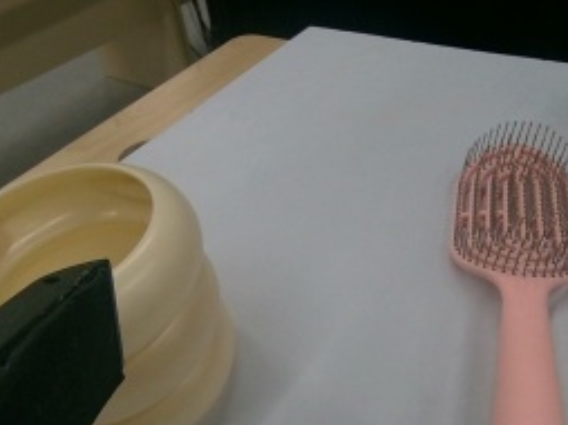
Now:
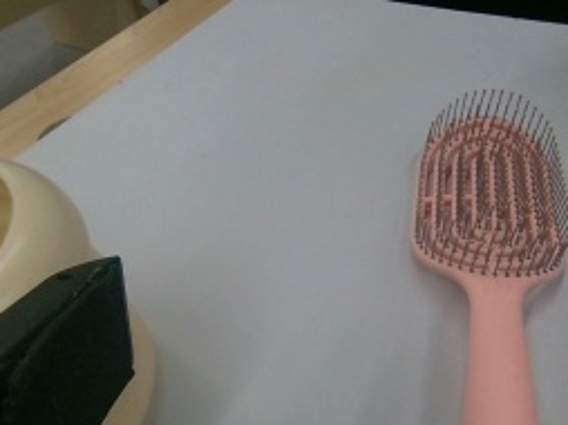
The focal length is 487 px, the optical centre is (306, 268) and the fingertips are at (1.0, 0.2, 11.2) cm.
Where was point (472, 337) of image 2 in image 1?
[503, 328]
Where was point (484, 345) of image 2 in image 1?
[514, 330]
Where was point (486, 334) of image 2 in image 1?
[516, 321]
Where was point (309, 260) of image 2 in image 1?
[361, 263]
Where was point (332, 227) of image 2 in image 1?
[380, 235]
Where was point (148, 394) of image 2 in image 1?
[228, 368]
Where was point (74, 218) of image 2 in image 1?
[193, 218]
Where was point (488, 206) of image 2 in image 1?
[518, 220]
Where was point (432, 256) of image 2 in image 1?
[469, 259]
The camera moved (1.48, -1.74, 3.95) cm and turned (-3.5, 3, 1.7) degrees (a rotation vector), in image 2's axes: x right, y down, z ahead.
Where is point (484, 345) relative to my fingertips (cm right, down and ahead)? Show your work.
In image 1: (514, 330)
Lens distortion: small
Corrected for the turn = (514, 330) rotated by (3.5, -3, -1.7) degrees = (485, 293)
Disparity in y = 293 − 345 = -52 px
Pixels from centre = 293 − 268 = 25 px
Depth = (focal length × move down − pixels from centre × move ahead) ÷ disparity = (487 × (-1.74) − 25 × 3.95) ÷ (-52) = (-847.38 − 98.75) ÷ (-52) = -946.13 ÷ (-52) = 18.2 cm
Right of the camera = (x − centre x) × depth ÷ focal length = (484 − 306) × 18.2 ÷ 487 = 6.7 cm
Down from the camera = (y − centre y) × depth ÷ focal length = (345 − 268) × 18.2 ÷ 487 = 2.9 cm
Offset = (right, down, depth) − fingertips = (6.7, 2.9, 18.2) − (1.0, 0.2, 11.2) = (5.7, 2.7, 7.0) cm
Is that point where the fingertips would close? no
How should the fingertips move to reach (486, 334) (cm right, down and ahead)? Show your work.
In image 1: (516, 321)
Lens distortion: small
Corrected for the turn = (516, 321) rotated by (3.5, -3, -1.7) degrees = (487, 285)
Disparity in y = 285 − 334 = -49 px
Pixels from centre = 285 − 268 = 17 px
Depth = (focal length × move down − pixels from centre × move ahead) ÷ disparity = (487 × (-1.74) − 17 × 3.95) ÷ (-49) = (-847.38 − 67.15) ÷ (-49) = -914.53 ÷ (-49) = 18.7 cm
Right of the camera = (x − centre x) × depth ÷ focal length = (486 − 306) × 18.7 ÷ 487 = 6.9 cm
Down from the camera = (y − centre y) × depth ÷ focal length = (334 − 268) × 18.7 ÷ 487 = 2.5 cm
Offset = (right, down, depth) − fingertips = (6.9, 2.5, 18.7) − (1.0, 0.2, 11.2) = (5.9, 2.3, 7.5) cm
Is that point where the fingertips would close? no
